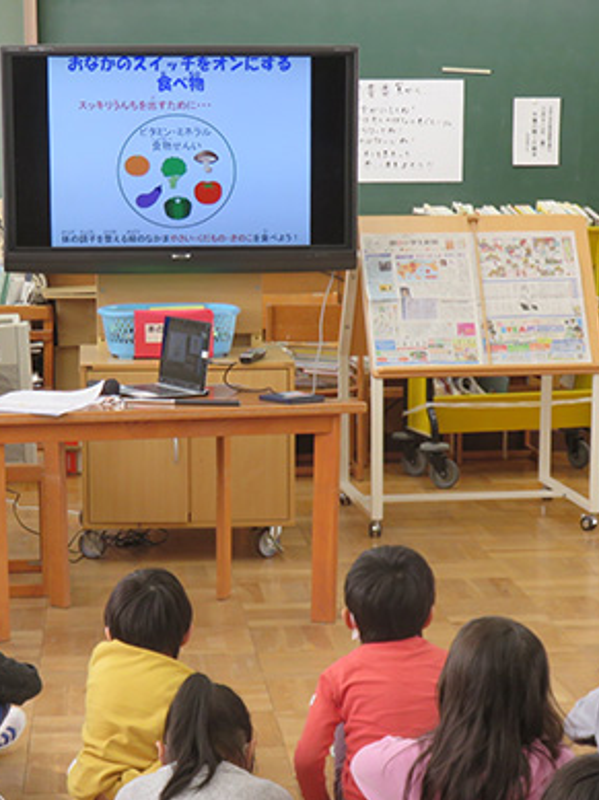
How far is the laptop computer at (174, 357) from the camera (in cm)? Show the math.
Endpoints: (121, 388), (206, 388)
True size ≈ 24.4 cm
Apparent size = 206 - 121 = 85 px
Focal length ≈ 1500 px
Depth = focal length · true size / apparent size = 1500 · 24.4 / 85 = 430.6 cm
